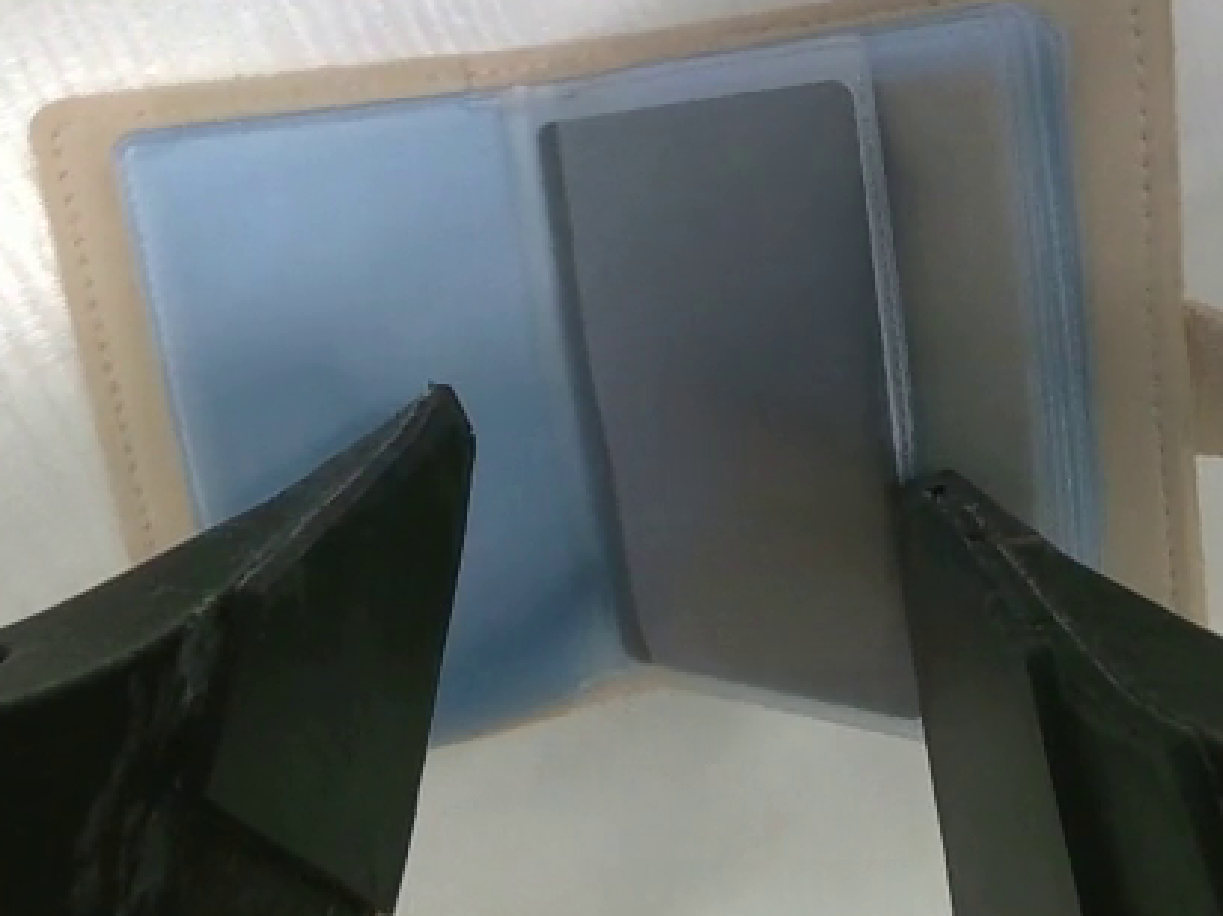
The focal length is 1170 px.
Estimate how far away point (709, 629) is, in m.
0.174
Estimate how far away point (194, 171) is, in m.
0.161
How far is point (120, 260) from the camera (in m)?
0.161
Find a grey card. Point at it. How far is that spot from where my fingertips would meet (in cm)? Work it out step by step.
Where the fingertips would meet: pixel (674, 497), depth ≈ 14.9 cm
Grey card: pixel (712, 215), depth ≈ 15.6 cm
Forward = object depth - fingertip depth = 15.6 - 14.9 = 0.7 cm
Right of the fingertips ≈ 0.5 cm
Down from the fingertips ≈ -3.7 cm
Straight-line distance = √(forward² + right² + down²) = √(0.7² + 0.5² + (-3.7)²) = 3.8 cm
